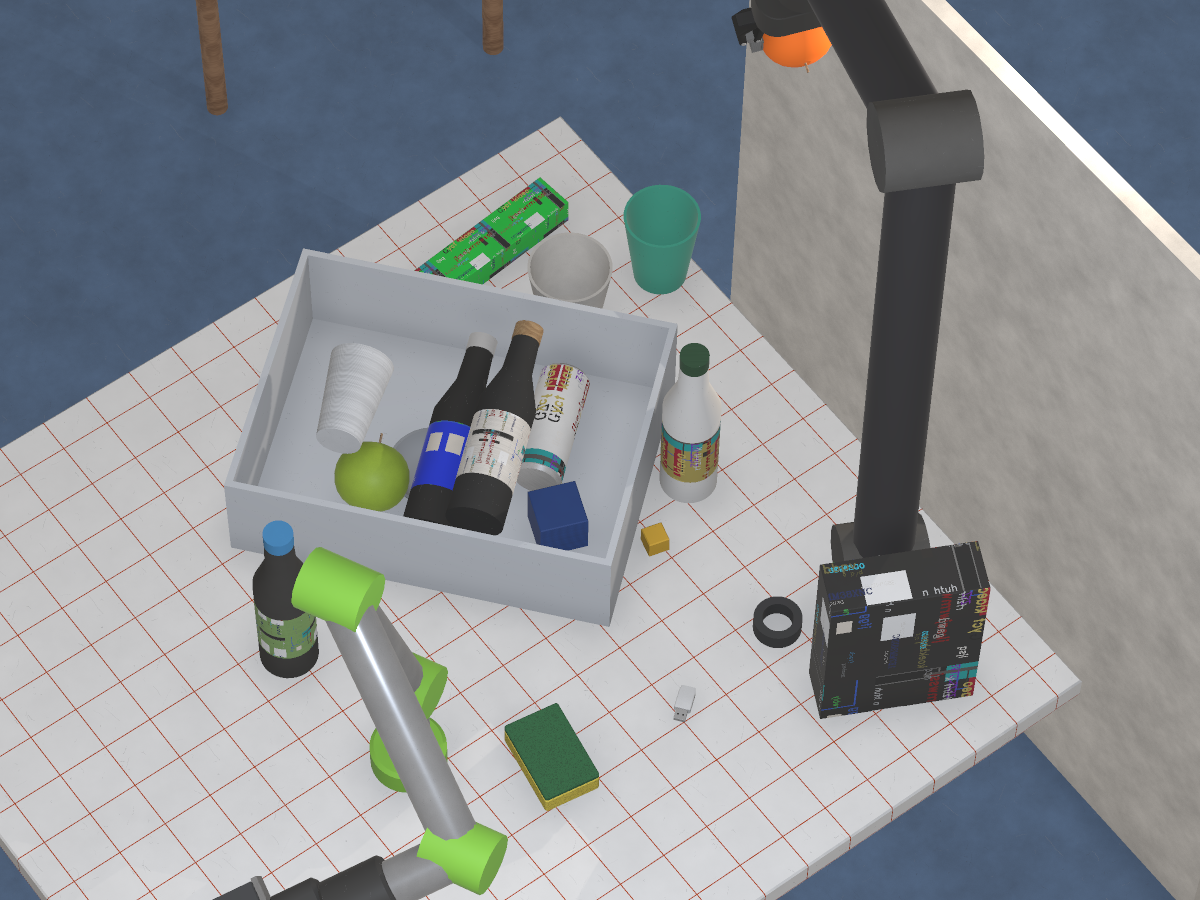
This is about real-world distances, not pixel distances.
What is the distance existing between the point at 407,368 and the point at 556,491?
9.74 inches

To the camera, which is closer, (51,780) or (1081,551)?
(51,780)

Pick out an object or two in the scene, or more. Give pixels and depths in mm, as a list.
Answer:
- box (898, 629): 4342 mm
- block (655, 539): 4554 mm

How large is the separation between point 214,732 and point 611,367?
1.913 ft

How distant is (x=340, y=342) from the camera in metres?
4.705

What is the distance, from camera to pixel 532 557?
174.99 inches

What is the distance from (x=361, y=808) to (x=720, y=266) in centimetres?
154.9

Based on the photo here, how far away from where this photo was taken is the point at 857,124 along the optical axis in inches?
193.32

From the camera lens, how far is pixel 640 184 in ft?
19.203

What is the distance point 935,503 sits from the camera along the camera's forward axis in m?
5.276

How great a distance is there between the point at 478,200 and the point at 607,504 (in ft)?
1.354

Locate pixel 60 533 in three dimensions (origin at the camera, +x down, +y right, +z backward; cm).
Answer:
(8.6, -55.6, -457.7)

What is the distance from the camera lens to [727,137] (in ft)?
19.344

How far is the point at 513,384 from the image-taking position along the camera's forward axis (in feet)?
14.857

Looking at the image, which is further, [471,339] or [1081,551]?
[1081,551]

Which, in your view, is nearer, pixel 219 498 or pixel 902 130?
pixel 902 130

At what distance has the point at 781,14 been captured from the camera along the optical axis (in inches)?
172.07

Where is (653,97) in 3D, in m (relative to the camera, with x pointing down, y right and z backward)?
(-0.471, 0.071, -5.930)
